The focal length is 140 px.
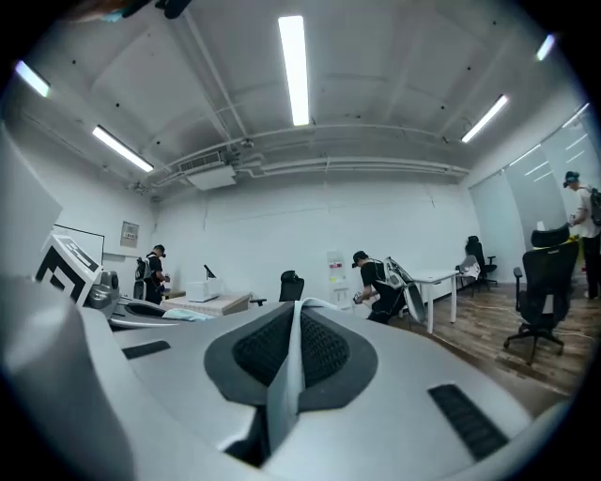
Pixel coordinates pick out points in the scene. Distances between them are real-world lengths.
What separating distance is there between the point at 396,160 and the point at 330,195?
136.7cm

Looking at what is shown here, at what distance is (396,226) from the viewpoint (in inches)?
92.05

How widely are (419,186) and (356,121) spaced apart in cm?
191.9

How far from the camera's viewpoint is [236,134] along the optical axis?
217.5cm

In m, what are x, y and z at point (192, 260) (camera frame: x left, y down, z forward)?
(2.193, 0.521, 2.491)

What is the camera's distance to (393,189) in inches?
98.28

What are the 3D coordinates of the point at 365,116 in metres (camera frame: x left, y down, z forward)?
(-1.271, -2.268, 2.069)

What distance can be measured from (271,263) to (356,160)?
2223 mm

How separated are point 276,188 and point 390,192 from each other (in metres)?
2.26

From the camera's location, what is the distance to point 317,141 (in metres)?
2.18

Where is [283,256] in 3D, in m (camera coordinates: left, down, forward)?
(0.266, 0.365, 2.370)

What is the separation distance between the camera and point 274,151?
93.79 inches

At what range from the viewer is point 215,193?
8.993 feet

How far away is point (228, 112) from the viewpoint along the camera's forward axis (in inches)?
66.91

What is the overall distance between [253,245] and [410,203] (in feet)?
10.49

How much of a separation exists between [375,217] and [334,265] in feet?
3.92

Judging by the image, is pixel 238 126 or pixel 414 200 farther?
pixel 414 200

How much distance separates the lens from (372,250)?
7.513 feet

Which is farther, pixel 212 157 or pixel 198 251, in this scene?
pixel 198 251

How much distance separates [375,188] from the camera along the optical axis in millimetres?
2527
